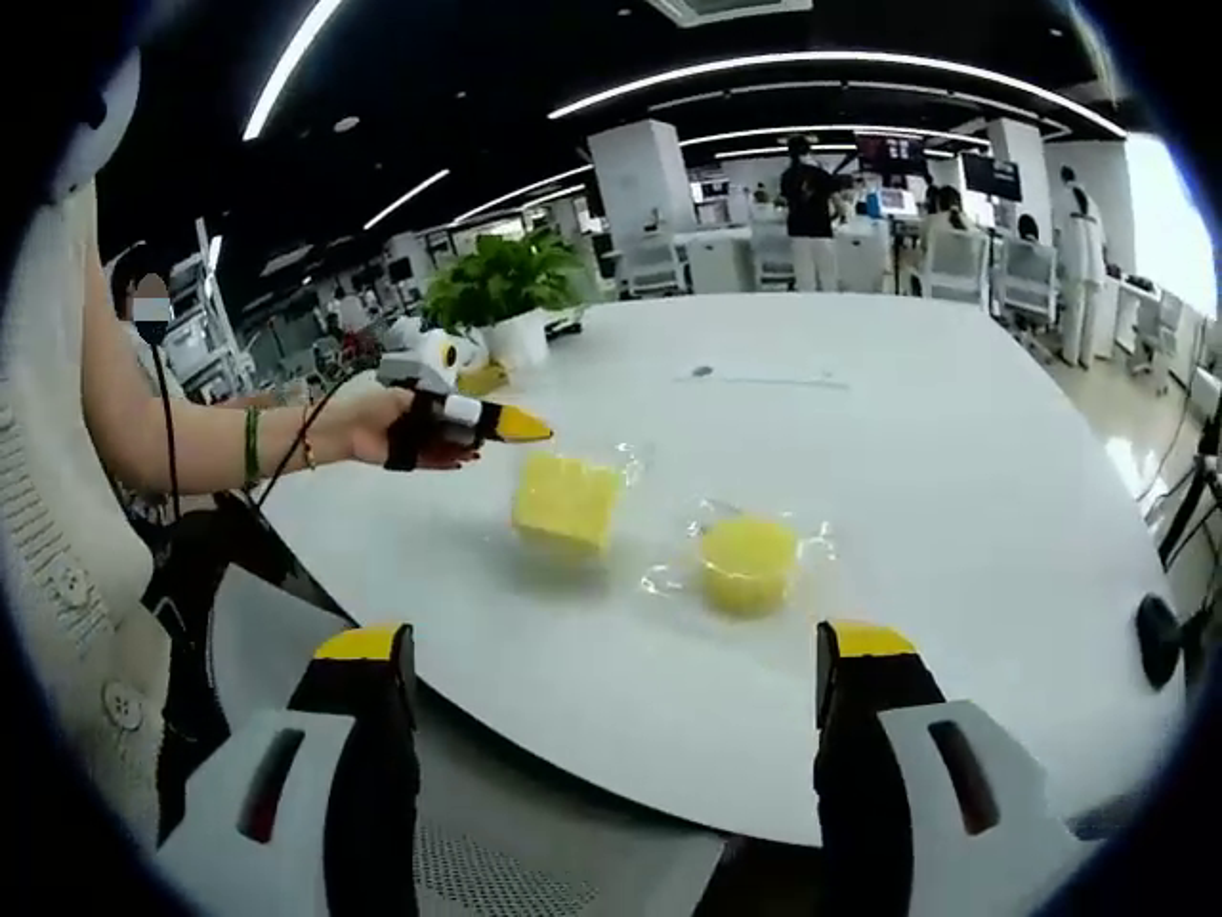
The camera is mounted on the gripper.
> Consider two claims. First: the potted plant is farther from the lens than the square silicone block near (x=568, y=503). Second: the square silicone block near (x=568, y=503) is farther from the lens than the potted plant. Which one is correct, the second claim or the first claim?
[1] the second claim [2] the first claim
[2] the first claim
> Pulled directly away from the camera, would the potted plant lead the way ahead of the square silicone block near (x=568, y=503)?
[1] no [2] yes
[2] yes
